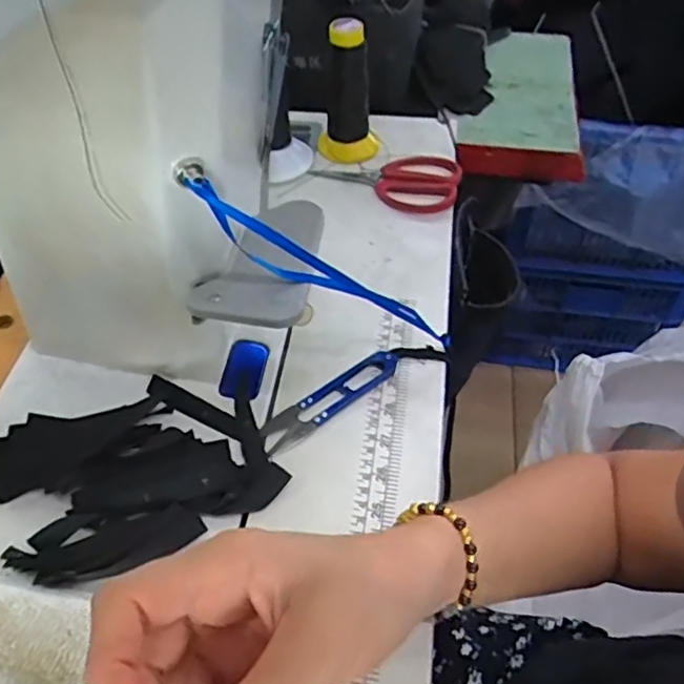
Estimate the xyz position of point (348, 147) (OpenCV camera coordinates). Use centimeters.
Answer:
(0.7, -20.0, 67.1)

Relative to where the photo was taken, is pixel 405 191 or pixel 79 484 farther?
pixel 405 191

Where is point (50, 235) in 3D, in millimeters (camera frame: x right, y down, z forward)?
(-164, -60, 365)

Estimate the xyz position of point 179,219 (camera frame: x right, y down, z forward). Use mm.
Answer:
(-88, -67, 352)

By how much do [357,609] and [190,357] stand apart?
28.4cm

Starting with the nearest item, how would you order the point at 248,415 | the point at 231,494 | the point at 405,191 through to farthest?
the point at 231,494 < the point at 248,415 < the point at 405,191

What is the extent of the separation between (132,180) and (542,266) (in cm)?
128.6

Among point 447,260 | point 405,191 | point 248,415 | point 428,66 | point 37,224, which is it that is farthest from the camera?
point 428,66

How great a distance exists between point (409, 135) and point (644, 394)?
0.504m

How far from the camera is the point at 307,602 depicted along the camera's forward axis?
0.201 m

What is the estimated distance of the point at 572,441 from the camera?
29.82 inches

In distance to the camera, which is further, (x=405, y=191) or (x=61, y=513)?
(x=405, y=191)

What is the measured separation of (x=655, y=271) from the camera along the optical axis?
4.639 ft

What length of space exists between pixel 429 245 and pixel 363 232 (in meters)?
0.060

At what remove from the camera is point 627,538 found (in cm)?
37.2

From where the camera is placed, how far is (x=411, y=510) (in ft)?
0.949

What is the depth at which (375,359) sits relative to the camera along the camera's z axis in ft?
1.564

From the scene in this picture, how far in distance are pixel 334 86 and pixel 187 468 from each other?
1.324ft

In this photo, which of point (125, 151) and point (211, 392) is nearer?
point (125, 151)

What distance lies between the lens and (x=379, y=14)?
27.13 inches

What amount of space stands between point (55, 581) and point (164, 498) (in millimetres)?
71

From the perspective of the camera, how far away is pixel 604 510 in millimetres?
369

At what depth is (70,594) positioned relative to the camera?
1.154 feet
